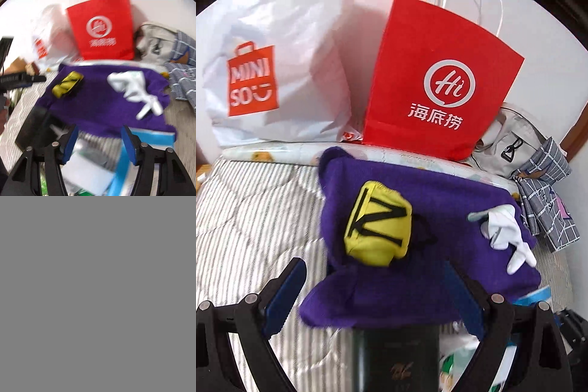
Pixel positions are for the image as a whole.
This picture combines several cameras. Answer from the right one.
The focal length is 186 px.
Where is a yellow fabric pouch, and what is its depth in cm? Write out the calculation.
Pixel: (377, 223)
Opposite edges: (368, 265), (392, 189)
Apparent size = sqrt((392 - 368)**2 + (265 - 189)**2) = 80 px
Physical size ~ 10.0 cm
Depth = focal length * physical size / apparent size = 186 * 10.0 / 80 = 23.2 cm
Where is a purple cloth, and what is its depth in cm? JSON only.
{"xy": [437, 271], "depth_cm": 22.4}
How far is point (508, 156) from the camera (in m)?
0.324
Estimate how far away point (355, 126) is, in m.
0.327
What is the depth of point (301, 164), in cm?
26.6
